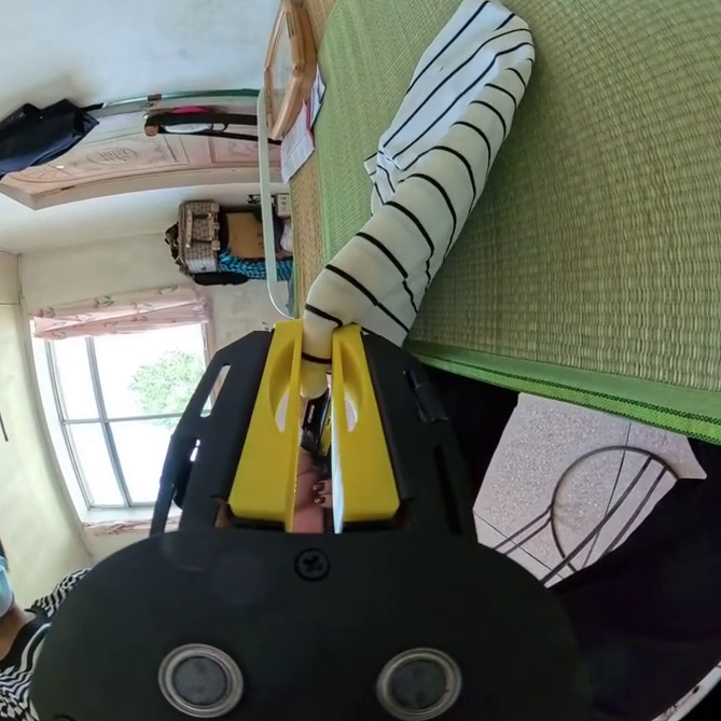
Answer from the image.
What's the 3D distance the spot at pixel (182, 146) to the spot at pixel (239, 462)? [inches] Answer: 74.4in
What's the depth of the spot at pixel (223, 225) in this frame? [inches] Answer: 81.4in
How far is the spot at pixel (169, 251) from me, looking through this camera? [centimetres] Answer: 239.4cm
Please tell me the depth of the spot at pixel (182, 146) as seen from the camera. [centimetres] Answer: 119.6cm
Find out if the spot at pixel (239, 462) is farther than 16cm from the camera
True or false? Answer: false
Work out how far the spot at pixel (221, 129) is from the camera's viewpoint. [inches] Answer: 38.1in
